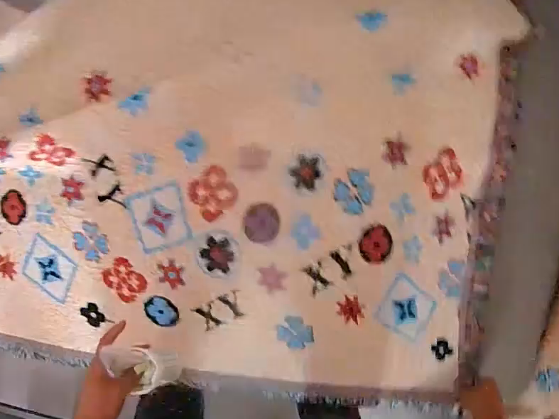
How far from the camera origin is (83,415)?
43.3 centimetres

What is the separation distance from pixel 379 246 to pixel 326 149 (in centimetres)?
14.8

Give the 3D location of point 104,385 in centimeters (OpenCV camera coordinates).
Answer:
(-21.6, 21.1, 47.5)

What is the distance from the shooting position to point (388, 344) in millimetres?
622

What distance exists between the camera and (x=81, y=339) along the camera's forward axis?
25.15 inches

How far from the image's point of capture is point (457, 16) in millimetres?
522

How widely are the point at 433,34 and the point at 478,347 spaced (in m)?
0.472

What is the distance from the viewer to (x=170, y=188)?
0.554 m

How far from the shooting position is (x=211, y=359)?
62.1 centimetres

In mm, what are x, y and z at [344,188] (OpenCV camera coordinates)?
(83, -27, 557)

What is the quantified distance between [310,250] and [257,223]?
0.260 feet

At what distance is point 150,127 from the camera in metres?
0.534

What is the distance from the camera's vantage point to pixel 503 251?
59.1 centimetres

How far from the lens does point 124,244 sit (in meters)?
0.576

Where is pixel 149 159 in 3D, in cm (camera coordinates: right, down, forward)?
(-16.5, -6.7, 54.4)
